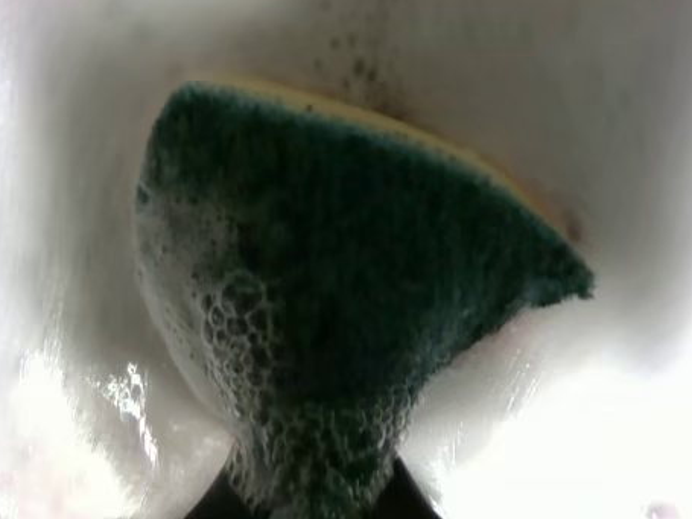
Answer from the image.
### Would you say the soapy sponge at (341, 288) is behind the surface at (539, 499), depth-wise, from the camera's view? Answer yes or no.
No

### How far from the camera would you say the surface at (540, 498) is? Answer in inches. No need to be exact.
Roughly 4 in

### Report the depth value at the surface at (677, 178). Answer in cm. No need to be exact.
Roughly 8 cm

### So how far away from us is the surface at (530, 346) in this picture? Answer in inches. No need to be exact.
Roughly 4 in

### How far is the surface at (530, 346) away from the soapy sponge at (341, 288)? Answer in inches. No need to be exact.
Roughly 2 in

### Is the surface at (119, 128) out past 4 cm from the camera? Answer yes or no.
Yes

